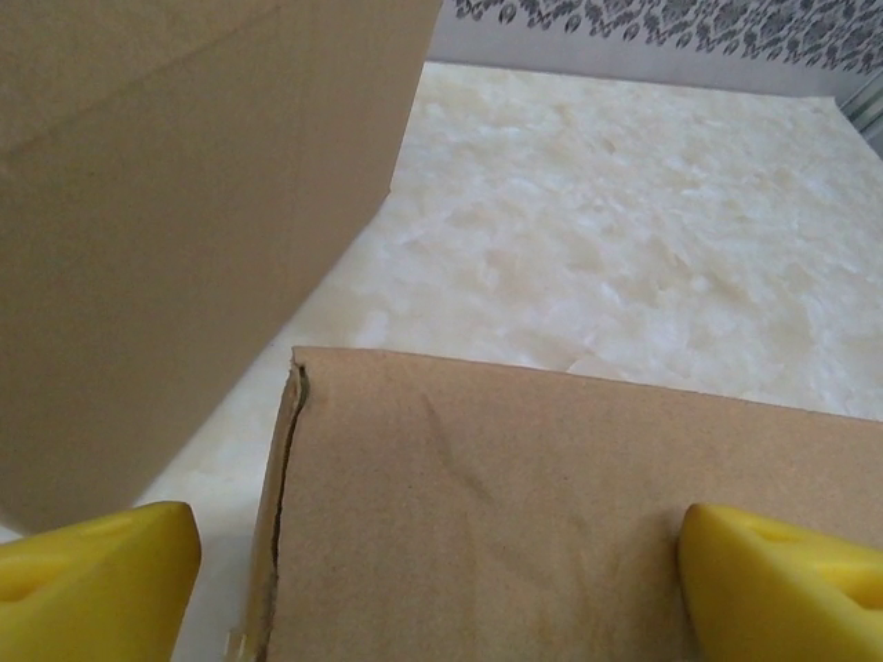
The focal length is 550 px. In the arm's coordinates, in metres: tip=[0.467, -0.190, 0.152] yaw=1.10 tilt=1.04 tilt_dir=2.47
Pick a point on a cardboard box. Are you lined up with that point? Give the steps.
Cardboard box: at (200, 151)
Spot straight below the gripper: (437, 533)
Gap right in the picture ≈ -0.055 m
Gap up in the picture ≈ 0.077 m
Picture right, in the arm's axes = (cos(yaw), sin(yaw)) = (cos(1.10), sin(1.10)) = (0.454, 0.891)
Picture up, in the arm's axes = (-sin(yaw), cos(yaw)) = (-0.891, 0.454)
Move = gap right * picture right + gap up * picture up = -0.055 * (0.454, 0.891) + 0.077 * (-0.891, 0.454) = (-0.094, -0.014) m
New position = tip + move = (0.467, -0.190) + (-0.094, -0.014) = (0.373, -0.204) m
Length of the move = sqrt((-0.094)^2 + (-0.014)^2) = 0.095 m
Lined up (within 0.02 m)? 0.095 >= 0.02, so no
